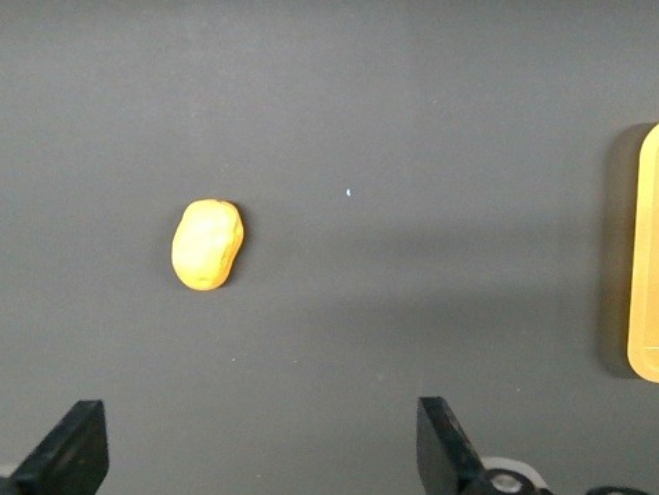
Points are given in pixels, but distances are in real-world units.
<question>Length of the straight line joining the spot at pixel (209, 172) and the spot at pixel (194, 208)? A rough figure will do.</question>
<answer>It's about 44 millimetres.</answer>
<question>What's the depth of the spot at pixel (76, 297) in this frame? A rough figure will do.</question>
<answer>569 millimetres, roughly.</answer>
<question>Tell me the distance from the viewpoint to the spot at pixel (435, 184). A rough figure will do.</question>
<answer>Depth: 539 millimetres.</answer>
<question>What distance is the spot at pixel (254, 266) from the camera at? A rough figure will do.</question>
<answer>It's 561 millimetres away.</answer>
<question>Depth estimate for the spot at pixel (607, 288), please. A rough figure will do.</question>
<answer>I'd estimate 562 millimetres.</answer>
